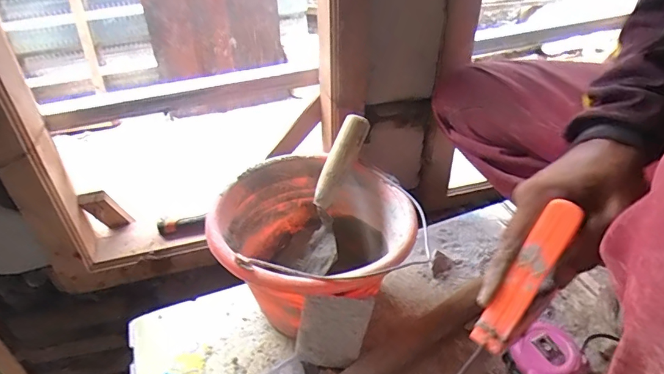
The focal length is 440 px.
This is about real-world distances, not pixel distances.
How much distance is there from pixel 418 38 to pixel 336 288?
42.4 cm

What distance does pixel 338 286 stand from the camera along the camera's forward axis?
0.438 m

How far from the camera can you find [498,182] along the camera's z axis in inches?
24.09

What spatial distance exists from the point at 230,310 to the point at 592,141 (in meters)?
0.481

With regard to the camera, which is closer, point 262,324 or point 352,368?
point 352,368

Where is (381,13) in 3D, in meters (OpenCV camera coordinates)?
(0.070, -0.246, 0.625)

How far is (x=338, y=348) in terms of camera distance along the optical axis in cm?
50.6

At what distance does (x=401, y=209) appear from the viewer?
54.3 cm

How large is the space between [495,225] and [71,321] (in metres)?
0.746

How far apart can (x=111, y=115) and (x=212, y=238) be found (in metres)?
0.350

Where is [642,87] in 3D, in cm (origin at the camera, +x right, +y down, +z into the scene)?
(22.9, -7.3, 32.5)

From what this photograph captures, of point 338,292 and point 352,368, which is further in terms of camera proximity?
point 352,368

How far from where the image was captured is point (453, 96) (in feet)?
1.976

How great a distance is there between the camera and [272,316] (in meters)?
0.561

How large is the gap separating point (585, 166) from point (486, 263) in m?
0.375

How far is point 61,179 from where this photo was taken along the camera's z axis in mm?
649

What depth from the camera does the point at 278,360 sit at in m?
0.551

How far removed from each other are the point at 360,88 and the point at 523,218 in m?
0.404

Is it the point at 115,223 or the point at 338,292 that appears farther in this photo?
the point at 115,223

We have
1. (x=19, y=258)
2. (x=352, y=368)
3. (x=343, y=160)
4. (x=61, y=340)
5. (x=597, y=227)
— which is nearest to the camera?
(x=597, y=227)

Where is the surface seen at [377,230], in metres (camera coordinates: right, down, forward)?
(0.063, 0.060, 0.607)

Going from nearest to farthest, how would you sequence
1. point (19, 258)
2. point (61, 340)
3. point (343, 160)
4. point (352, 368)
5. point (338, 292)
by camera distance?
point (338, 292) < point (352, 368) < point (343, 160) < point (19, 258) < point (61, 340)

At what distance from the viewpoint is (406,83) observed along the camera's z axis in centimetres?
70.6
